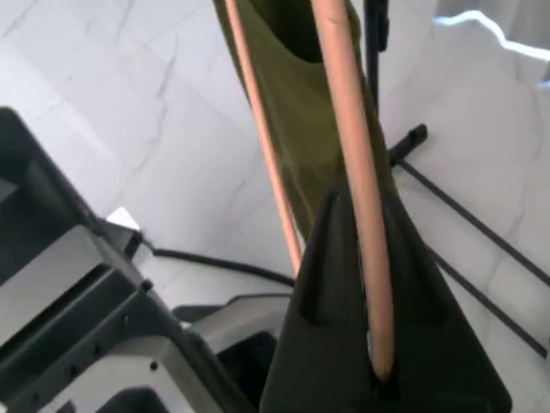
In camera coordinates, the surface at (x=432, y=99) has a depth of 50 in.
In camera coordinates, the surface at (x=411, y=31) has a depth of 55 in.
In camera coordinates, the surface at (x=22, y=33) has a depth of 67 in.
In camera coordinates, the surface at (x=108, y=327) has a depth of 16 in.
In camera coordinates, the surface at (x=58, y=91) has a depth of 60 in.
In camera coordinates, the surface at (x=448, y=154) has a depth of 46 in.
